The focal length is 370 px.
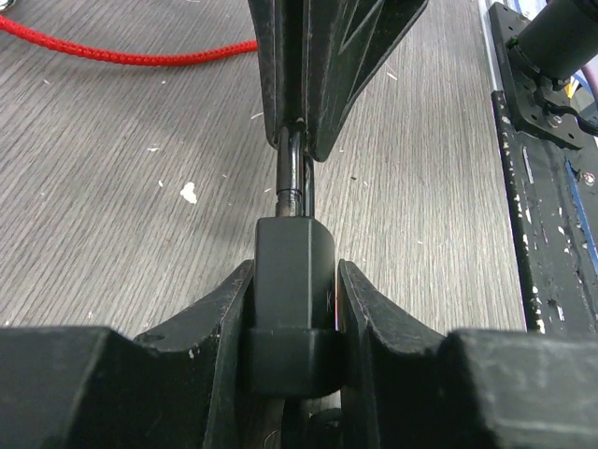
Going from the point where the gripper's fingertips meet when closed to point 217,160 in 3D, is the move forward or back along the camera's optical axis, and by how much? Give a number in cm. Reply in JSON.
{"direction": "forward", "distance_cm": 2.8}

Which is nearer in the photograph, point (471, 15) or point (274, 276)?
point (274, 276)

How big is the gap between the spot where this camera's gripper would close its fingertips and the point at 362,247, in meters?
0.048

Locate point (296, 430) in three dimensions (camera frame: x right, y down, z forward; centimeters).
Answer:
(-0.1, 5.7, 10.2)

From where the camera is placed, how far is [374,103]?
0.244m

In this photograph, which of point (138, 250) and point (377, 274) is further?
point (377, 274)

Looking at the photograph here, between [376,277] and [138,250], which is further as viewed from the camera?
[376,277]

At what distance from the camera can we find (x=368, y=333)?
7.7 cm

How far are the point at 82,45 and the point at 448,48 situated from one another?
290 mm

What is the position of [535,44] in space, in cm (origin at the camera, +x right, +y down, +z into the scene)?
(21.2, -16.3, 32.5)

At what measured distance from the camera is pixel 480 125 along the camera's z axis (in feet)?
0.921

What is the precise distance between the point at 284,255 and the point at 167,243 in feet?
0.219

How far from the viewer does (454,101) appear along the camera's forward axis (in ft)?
0.933

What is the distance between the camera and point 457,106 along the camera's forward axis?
28.2cm

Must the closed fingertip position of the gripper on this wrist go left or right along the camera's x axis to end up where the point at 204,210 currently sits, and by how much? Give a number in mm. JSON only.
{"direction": "left", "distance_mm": 40}

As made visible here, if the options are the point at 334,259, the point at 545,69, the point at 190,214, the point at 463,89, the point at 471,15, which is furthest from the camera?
the point at 471,15

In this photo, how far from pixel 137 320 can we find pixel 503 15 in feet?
1.487

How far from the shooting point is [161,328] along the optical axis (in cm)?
7.8

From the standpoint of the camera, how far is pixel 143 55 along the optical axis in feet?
0.605

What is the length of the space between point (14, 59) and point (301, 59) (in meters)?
0.135

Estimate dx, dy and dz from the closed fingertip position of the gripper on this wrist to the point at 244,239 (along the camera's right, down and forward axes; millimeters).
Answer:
(-22, -11, 13)

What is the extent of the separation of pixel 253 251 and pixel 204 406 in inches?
3.76

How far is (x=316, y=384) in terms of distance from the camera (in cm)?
9.2

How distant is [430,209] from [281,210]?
128 mm

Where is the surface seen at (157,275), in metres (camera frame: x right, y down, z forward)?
(-0.055, 0.019, 0.142)

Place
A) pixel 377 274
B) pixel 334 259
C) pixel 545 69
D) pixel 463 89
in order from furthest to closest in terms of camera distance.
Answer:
1. pixel 545 69
2. pixel 463 89
3. pixel 377 274
4. pixel 334 259

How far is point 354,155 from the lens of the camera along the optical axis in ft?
0.701
